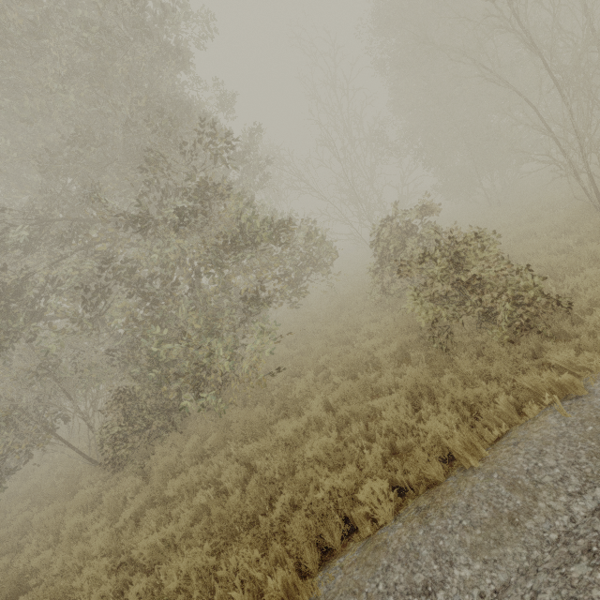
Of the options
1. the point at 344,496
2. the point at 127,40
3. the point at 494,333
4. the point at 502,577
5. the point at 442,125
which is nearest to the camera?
the point at 502,577

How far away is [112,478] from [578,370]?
37.0 ft

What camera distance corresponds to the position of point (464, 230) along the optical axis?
15125mm

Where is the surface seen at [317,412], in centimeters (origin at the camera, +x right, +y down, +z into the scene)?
(36, 236, 627)

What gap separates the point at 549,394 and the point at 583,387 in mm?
359

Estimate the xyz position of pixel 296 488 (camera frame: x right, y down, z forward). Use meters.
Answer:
(-0.05, 2.93, 4.66)

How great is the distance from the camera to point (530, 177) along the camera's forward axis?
62.4 ft

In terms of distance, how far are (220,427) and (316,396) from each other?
3.24 metres

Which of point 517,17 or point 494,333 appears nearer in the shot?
point 494,333

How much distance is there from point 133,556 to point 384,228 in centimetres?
973

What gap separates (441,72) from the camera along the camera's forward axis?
1523 centimetres

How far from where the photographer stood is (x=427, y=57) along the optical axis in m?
14.6

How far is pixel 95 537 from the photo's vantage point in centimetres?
571

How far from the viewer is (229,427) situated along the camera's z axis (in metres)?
8.27

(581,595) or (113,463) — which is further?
(113,463)

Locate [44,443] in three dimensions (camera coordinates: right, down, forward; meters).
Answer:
(-7.57, 4.26, 8.89)

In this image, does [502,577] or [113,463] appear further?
[113,463]

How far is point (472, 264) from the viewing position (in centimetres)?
575

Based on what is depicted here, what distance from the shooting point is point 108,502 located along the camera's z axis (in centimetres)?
687

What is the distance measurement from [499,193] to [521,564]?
16365 millimetres

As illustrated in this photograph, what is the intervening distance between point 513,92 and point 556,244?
34.9ft

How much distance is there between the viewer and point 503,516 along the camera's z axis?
282cm

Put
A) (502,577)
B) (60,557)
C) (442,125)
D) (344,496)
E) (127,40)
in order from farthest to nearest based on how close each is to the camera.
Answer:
(442,125)
(127,40)
(60,557)
(344,496)
(502,577)
